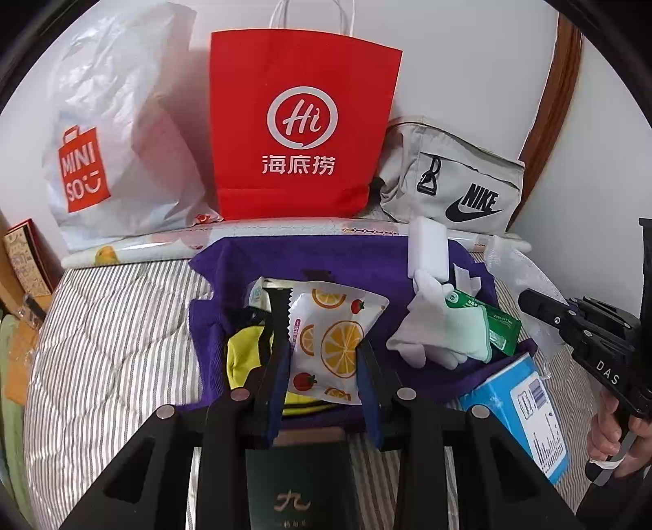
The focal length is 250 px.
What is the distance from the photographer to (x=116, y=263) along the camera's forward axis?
25.1 cm

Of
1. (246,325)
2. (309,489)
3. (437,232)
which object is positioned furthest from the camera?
(437,232)

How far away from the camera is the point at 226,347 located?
0.618 ft

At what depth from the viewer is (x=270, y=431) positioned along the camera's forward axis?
0.070 m

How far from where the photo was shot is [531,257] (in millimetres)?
512

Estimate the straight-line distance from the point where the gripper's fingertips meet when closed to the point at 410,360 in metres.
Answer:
0.129

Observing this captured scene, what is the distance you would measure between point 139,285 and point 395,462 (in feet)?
1.113

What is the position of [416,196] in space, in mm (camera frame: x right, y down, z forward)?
(145, -132, 350)

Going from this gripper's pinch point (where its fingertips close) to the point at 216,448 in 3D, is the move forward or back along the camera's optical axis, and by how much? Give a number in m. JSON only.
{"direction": "back", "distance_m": 0.078}

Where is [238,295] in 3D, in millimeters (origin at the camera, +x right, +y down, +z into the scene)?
(-82, 12, 236)

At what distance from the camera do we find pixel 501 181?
0.351 metres

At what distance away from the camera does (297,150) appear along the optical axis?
11.22 inches

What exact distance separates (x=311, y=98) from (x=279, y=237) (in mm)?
173

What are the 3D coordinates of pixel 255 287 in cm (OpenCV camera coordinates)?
(-6.5, 0.4, 23.8)

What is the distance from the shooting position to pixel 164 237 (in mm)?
261

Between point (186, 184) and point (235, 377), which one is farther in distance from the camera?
point (186, 184)

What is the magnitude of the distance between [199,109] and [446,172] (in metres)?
0.371

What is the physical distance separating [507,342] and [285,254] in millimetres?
283

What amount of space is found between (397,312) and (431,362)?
7.1cm

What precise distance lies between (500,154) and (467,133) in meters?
0.114

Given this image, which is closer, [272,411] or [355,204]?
[272,411]

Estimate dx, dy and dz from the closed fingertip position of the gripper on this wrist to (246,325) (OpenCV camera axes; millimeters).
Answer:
(-63, 1, 70)

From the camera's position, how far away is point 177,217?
27.9 centimetres

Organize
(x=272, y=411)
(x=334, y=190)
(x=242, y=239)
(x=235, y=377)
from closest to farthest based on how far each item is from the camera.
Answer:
(x=272, y=411) < (x=235, y=377) < (x=242, y=239) < (x=334, y=190)

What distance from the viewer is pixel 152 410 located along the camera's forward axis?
16.9 cm

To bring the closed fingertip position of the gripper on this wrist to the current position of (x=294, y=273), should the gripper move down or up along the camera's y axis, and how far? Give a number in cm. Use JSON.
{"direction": "up", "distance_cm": 4.5}
